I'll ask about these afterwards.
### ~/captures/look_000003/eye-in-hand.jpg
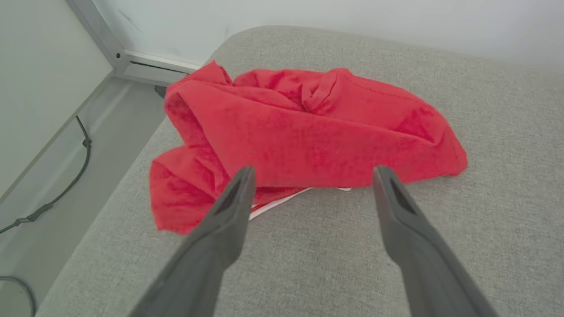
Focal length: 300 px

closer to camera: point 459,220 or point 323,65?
Point 459,220 sits closer.
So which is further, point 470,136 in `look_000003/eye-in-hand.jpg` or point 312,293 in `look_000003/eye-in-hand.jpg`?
My answer is point 470,136 in `look_000003/eye-in-hand.jpg`.
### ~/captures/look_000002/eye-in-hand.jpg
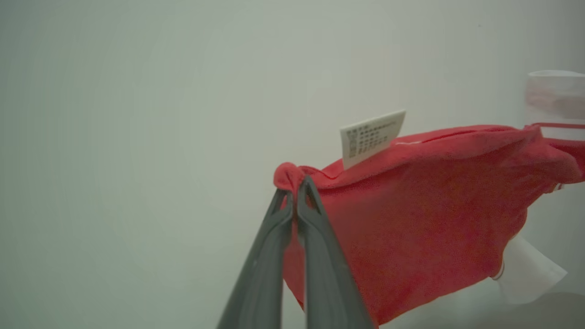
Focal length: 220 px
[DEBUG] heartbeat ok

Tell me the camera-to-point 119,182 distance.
It's about 12.9 in away.
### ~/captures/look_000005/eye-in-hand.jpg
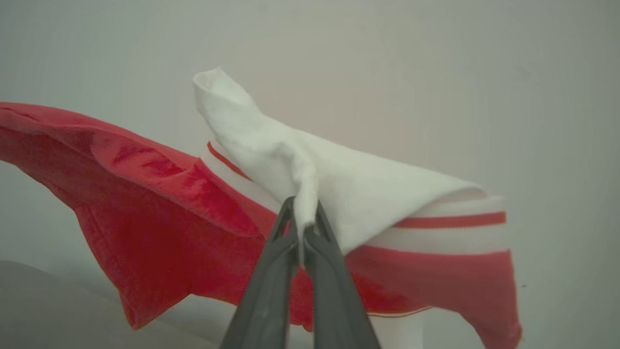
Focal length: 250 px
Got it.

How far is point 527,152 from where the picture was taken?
Depth: 13.1 in.
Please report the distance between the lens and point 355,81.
That's 14.4 in.
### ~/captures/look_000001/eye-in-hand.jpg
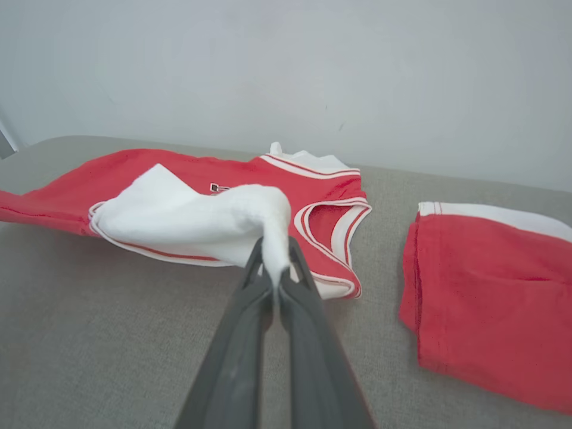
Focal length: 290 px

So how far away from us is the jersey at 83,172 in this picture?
The depth is 15.7 in.
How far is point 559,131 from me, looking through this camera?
Roughly 18.1 in.
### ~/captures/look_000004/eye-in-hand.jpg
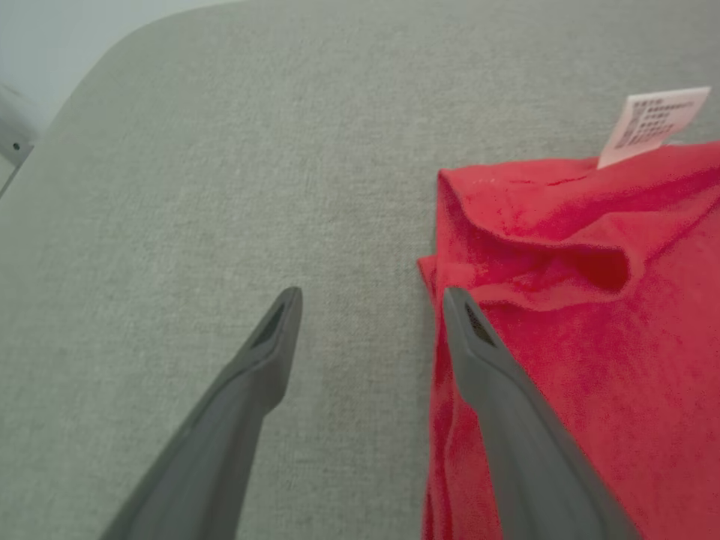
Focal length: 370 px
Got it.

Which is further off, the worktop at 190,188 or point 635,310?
The worktop at 190,188 sits farther back.
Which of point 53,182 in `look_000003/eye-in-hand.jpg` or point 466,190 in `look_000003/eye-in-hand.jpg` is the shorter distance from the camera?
The nearer one is point 466,190 in `look_000003/eye-in-hand.jpg`.
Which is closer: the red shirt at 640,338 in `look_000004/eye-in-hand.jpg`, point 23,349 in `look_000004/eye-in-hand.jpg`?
The red shirt at 640,338 in `look_000004/eye-in-hand.jpg` is nearer the lens.
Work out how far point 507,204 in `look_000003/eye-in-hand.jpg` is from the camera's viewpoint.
It's roughly 8.2 in from the lens.
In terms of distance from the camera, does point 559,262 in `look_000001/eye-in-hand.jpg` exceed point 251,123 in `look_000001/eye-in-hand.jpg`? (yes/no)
no
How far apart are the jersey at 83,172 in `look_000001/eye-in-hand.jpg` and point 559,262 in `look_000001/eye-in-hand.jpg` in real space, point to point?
Estimated: 21.0 in.
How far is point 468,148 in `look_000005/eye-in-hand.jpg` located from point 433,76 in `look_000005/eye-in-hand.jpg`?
approx 4.4 in
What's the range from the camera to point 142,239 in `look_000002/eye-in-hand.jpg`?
It's about 13.4 in away.
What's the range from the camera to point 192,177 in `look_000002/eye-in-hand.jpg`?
About 13.8 in.
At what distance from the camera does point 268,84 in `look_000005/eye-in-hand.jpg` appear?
Depth: 15.6 in.
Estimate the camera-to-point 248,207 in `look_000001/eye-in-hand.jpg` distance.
That's 4.4 in.
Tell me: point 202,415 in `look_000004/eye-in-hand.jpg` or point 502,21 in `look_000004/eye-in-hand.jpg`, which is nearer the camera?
That's point 202,415 in `look_000004/eye-in-hand.jpg`.
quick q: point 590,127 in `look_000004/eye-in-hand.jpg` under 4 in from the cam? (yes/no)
no
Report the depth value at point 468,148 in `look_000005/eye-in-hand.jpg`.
Point 468,148 in `look_000005/eye-in-hand.jpg` sits about 13.7 in away.
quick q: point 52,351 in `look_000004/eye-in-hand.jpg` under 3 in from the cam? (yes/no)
no
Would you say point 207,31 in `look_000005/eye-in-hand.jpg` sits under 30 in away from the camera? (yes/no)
yes
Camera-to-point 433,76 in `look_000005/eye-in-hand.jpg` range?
That's 13.4 in.
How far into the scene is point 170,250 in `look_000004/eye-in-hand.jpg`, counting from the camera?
Point 170,250 in `look_000004/eye-in-hand.jpg` sits about 6.5 in away.
